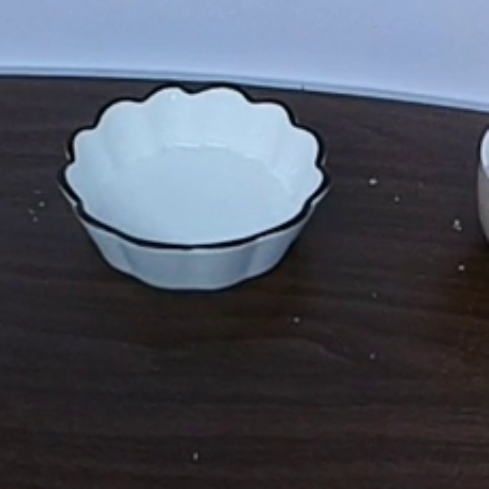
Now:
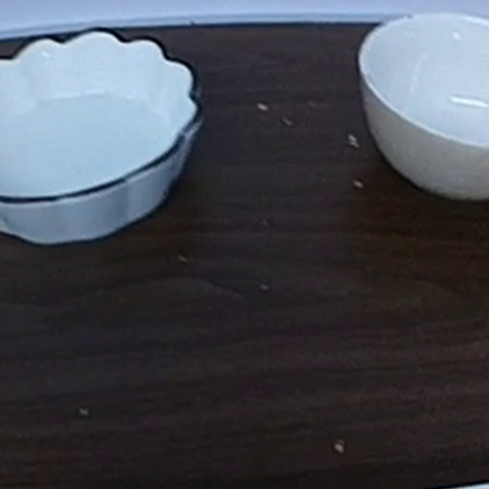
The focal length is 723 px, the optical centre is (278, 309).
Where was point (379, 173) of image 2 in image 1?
[482, 259]
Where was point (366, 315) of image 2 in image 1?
[466, 393]
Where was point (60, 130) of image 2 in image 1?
[180, 178]
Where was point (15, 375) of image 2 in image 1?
[129, 412]
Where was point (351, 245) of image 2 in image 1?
[454, 325]
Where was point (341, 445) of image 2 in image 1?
out of view
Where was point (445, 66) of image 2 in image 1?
out of view
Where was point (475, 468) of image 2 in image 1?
out of view
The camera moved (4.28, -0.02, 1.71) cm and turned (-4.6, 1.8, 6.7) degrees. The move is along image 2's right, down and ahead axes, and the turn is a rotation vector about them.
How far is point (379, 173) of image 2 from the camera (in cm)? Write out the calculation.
Match in image 1: (482, 259)
Lens distortion: too large to triangulate
Depth by eye ≈ 38.5 cm
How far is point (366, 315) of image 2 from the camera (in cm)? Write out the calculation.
Match in image 1: (466, 393)
Lens distortion: too large to triangulate
Depth by eye ≈ 32.7 cm
